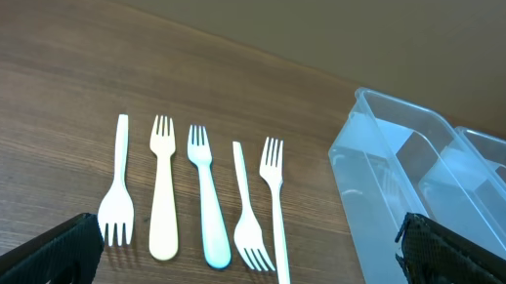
Q: To line the tool tip up with the white utensil handle seen at (162,228), do you move up or down in the image?
A: Down.
Q: The white utensil handle seen at (162,228), left of the hand or right of it?
A: Left.
Q: How far is the white plastic fork seen at (114,215) displaced sideways from the gripper fingers? A rough figure will do.
A: Left 11 cm.
